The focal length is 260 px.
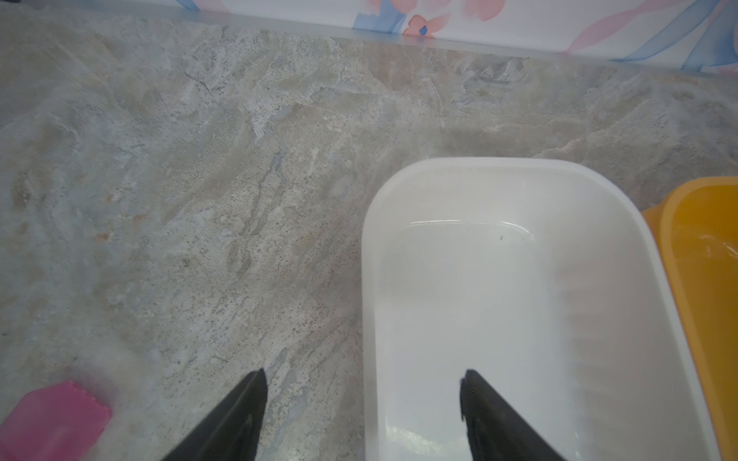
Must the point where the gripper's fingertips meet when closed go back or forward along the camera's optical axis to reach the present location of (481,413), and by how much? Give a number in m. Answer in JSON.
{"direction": "back", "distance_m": 0.017}

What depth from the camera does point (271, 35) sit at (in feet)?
0.805

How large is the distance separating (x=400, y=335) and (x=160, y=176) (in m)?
0.217

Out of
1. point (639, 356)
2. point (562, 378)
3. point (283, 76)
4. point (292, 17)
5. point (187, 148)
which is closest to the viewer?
point (639, 356)

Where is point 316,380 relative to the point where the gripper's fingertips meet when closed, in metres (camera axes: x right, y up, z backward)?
(-0.031, -0.040, -0.081)

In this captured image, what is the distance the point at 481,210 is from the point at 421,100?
11.4cm

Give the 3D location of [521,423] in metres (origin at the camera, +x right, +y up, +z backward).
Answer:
(0.041, -0.045, -0.067)

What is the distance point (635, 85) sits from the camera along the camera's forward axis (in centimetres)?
25.9

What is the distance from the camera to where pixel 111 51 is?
0.230 m

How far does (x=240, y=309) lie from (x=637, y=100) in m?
0.403

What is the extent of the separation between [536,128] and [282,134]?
229mm

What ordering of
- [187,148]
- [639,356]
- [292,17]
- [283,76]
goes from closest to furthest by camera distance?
[639,356]
[187,148]
[283,76]
[292,17]

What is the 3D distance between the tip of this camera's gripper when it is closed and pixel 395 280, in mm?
102

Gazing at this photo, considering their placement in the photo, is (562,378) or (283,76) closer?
(562,378)

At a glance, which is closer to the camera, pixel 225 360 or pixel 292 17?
pixel 225 360

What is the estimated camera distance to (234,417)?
71 mm

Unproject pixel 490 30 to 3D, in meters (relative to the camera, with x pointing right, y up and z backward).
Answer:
(0.133, 0.201, -0.270)

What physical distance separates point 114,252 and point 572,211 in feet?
1.044

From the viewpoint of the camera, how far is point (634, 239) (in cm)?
14.3

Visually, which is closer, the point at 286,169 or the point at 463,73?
the point at 286,169

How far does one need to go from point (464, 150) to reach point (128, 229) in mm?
274

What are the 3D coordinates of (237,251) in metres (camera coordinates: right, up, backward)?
(-0.094, -0.010, -0.193)

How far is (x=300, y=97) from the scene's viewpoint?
0.755 feet

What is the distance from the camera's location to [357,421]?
16.9 centimetres

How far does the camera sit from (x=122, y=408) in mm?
165

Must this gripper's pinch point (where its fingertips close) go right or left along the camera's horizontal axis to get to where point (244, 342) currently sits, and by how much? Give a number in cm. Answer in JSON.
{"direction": "left", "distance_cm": 8.1}

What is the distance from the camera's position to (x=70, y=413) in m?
0.149
